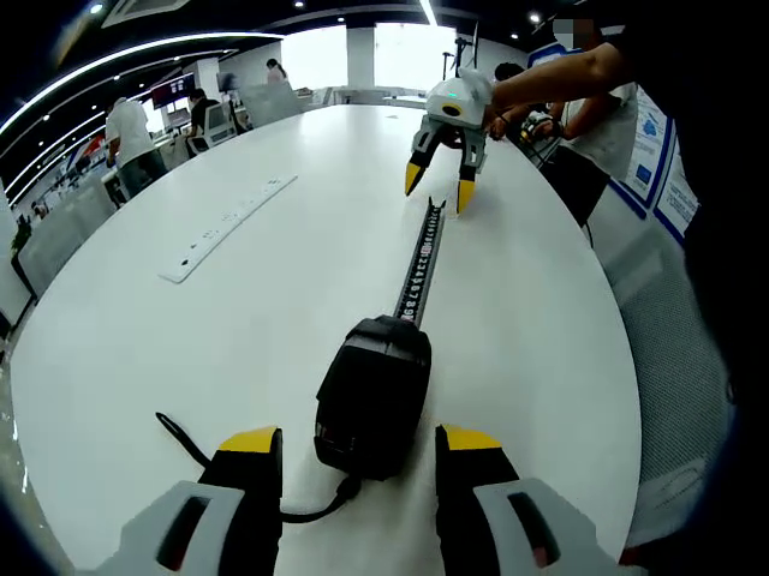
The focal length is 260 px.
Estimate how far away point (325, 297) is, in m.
0.236
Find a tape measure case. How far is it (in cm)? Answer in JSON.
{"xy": [375, 390], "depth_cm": 9.2}
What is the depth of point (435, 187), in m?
0.400
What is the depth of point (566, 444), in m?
0.141
